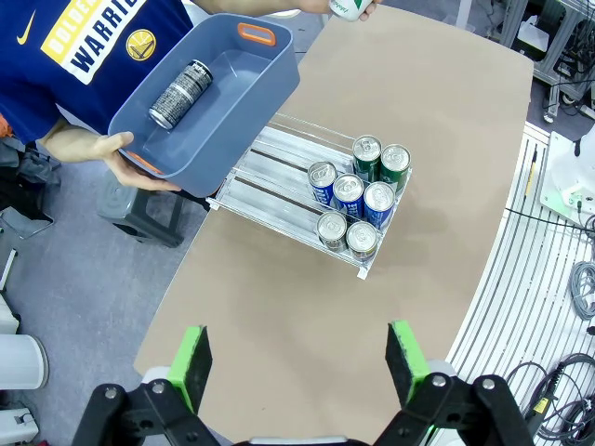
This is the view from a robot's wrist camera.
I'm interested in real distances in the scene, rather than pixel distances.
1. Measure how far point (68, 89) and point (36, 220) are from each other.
~2027 mm
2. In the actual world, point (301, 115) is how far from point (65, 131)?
~527 mm
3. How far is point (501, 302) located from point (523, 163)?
~388 mm
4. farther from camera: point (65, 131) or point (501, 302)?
point (501, 302)
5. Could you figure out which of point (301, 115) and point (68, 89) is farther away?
point (301, 115)
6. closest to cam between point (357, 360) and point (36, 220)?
point (357, 360)
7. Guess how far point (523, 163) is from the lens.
~771 mm
